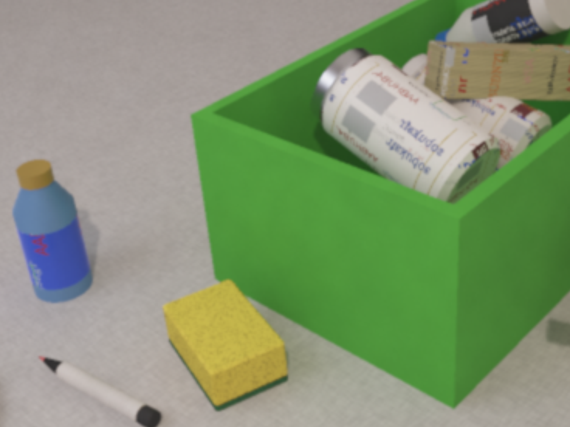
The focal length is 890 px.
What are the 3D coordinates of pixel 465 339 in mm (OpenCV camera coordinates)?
(129, 90, 643)

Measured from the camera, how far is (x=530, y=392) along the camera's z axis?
677 mm

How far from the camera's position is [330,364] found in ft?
2.36

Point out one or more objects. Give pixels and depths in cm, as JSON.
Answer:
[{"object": "jar", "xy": [403, 127], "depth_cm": 70.8}, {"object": "sponge", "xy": [225, 344], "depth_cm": 68.7}, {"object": "bottle", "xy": [516, 16], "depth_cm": 84.2}]

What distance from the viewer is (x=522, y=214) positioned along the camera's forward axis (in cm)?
64.6

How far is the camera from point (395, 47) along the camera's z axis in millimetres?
893

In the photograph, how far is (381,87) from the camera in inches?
28.55

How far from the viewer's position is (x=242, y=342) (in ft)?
2.25

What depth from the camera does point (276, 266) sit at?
74.5 cm

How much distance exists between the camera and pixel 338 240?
0.67 meters
